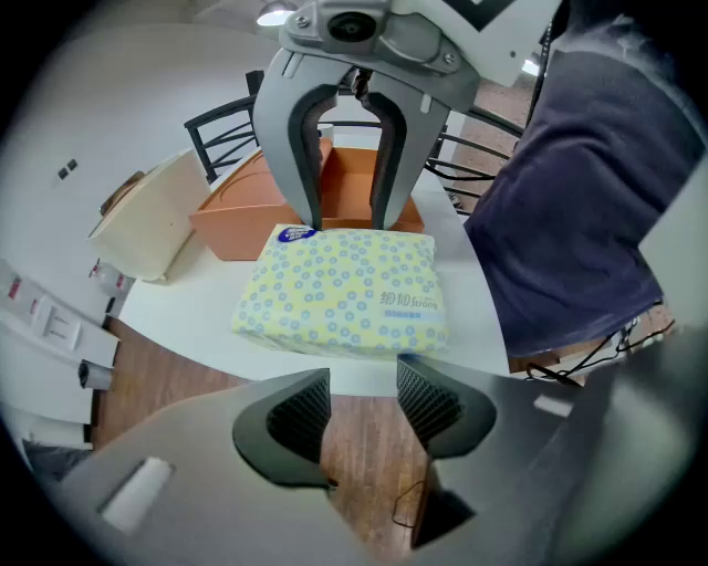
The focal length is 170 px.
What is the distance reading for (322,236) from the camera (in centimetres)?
10.3

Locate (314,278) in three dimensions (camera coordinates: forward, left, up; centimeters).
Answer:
(8.5, 2.2, 0.2)

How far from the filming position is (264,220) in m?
0.143

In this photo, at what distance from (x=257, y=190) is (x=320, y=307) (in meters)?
0.156

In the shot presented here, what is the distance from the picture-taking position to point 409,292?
89 mm

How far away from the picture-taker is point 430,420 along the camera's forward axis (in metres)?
0.053

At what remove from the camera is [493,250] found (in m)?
0.227

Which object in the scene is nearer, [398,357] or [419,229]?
[398,357]

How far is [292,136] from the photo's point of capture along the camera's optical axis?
0.068 metres

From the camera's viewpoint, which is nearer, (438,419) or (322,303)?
(438,419)

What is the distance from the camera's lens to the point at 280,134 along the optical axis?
0.066 meters

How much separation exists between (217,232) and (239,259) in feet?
0.152

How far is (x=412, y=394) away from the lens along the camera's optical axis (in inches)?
2.74

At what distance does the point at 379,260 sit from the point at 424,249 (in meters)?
0.033

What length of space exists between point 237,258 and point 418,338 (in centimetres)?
22.0

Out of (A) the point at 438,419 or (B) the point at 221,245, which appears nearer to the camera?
(A) the point at 438,419

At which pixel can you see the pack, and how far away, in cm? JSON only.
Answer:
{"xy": [344, 291], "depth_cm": 9.0}

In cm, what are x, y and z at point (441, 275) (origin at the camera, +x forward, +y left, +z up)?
(20.3, -11.1, 0.8)
